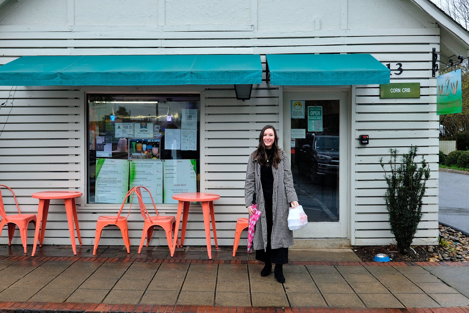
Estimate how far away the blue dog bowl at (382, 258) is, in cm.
595.3
